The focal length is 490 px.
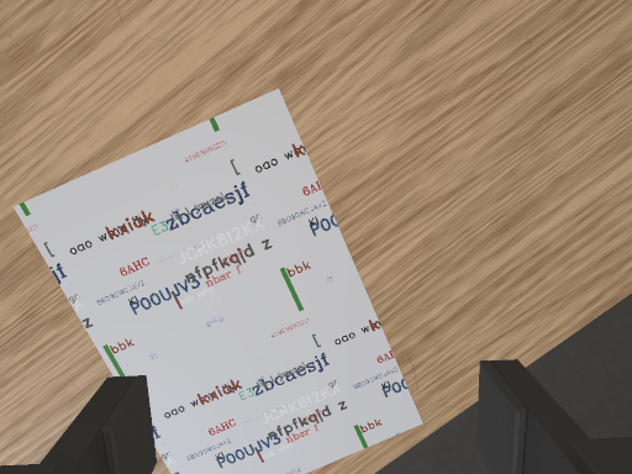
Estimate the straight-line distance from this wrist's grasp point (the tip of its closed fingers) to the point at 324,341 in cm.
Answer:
28.7

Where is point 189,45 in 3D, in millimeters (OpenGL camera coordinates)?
(-88, 133, -340)

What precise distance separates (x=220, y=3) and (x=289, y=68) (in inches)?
2.48

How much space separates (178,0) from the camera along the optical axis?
33.3 cm

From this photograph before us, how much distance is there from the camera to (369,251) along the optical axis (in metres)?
0.381

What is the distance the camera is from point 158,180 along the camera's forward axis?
0.358 meters

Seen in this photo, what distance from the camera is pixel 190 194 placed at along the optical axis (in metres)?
0.362

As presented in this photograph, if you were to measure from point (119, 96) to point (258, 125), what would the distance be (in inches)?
3.88

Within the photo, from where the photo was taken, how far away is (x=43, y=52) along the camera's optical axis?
1.098ft

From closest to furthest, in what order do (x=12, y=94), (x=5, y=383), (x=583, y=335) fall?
(x=12, y=94)
(x=5, y=383)
(x=583, y=335)

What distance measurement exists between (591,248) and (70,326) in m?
0.414

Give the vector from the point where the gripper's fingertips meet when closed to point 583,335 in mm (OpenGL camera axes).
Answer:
(752, -237, -1272)

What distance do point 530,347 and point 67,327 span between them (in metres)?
0.371

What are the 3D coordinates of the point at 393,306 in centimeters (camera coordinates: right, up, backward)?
(6.2, -5.6, -39.2)

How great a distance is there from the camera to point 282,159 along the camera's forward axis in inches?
14.21

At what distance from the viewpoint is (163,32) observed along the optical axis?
33.7cm

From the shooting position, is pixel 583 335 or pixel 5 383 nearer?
pixel 5 383

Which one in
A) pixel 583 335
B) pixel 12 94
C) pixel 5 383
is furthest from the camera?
pixel 583 335

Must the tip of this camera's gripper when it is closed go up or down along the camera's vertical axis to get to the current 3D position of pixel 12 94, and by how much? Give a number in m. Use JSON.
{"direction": "up", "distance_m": 0.138}

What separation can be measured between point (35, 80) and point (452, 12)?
0.294 meters

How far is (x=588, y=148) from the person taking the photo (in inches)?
14.78

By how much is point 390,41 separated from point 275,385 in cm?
27.8

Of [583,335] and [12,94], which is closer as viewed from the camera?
[12,94]

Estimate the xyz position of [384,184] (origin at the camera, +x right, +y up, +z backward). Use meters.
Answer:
(0.052, 0.040, -0.370)

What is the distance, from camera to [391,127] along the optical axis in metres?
0.362

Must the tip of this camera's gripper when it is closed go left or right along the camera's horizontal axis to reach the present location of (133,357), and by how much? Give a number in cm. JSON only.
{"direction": "left", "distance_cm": 14.3}

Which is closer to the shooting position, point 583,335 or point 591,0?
point 591,0
